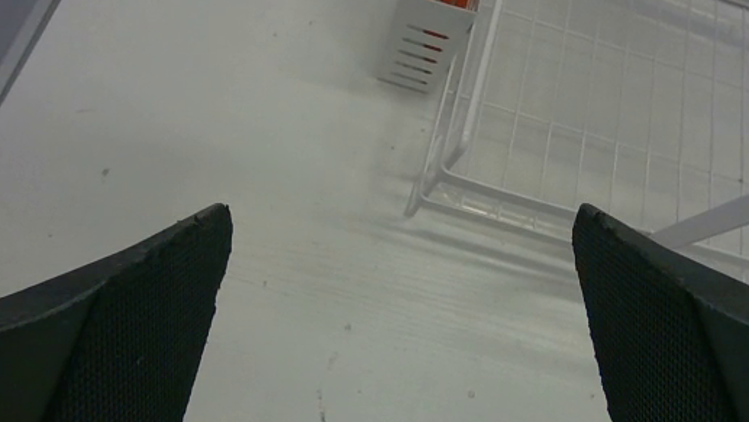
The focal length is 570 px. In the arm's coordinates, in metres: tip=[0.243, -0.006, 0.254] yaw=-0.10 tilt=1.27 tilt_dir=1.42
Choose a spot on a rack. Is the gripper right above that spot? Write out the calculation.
Rack: pixel (651, 84)
Going straight down, the gripper lands at: (337, 341)
Error right in the picture ≈ 0.258 m
Error up in the picture ≈ 0.218 m
Picture right, in the arm's axes = (cos(yaw), sin(yaw)) = (cos(-0.10), sin(-0.10)) = (0.995, -0.100)
Picture up, in the arm's axes = (-sin(yaw), cos(yaw)) = (0.100, 0.995)
Move = error right * picture right + error up * picture up = 0.258 * (0.995, -0.100) + 0.218 * (0.100, 0.995) = (0.279, 0.191) m
Goal = tip + move = (0.243, -0.006) + (0.279, 0.191) = (0.522, 0.185) m
Distance to move = sqrt(0.279^2 + 0.191^2) = 0.338 m
Lined up (within 0.02 m)? 0.338 >= 0.02, so no
